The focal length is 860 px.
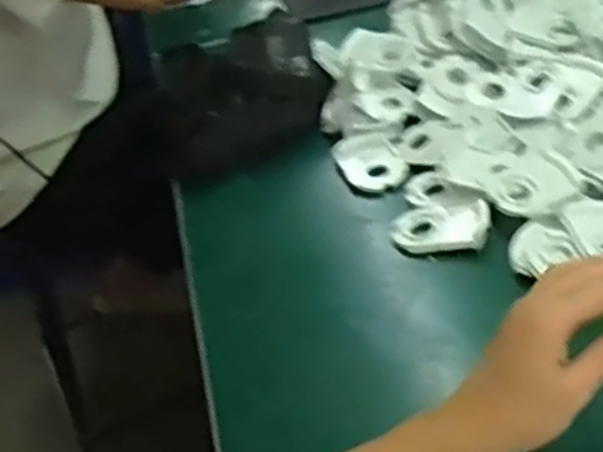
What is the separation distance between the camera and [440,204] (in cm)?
79.6

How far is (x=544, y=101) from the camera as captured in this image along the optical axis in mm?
872

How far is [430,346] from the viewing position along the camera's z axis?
25.93 inches

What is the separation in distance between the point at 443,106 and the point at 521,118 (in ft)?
0.288

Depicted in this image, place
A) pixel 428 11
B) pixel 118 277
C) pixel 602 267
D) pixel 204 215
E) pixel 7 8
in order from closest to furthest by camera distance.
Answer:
1. pixel 602 267
2. pixel 204 215
3. pixel 428 11
4. pixel 7 8
5. pixel 118 277

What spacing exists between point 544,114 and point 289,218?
28.4 centimetres

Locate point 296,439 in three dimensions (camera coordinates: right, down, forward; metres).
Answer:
(-0.003, 0.158, 0.642)

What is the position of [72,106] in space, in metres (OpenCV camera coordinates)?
(-0.352, -0.185, 1.371)

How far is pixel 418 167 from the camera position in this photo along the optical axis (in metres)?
0.839

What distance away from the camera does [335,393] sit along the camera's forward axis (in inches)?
25.15

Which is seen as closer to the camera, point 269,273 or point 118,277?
point 269,273

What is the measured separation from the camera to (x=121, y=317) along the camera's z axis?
1933 mm

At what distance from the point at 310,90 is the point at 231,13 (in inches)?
16.17

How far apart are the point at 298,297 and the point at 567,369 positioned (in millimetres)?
309

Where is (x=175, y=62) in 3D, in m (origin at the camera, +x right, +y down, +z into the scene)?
(-0.152, -0.199, 1.069)

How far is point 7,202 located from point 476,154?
0.801 meters

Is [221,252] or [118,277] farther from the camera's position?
[118,277]

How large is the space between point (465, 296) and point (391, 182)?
0.645 ft

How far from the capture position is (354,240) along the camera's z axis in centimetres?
79.1

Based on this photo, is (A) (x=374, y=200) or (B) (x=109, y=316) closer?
(A) (x=374, y=200)

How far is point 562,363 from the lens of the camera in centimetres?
47.9

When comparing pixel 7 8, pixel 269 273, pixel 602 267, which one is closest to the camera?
pixel 602 267

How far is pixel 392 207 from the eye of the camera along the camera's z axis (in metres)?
0.820
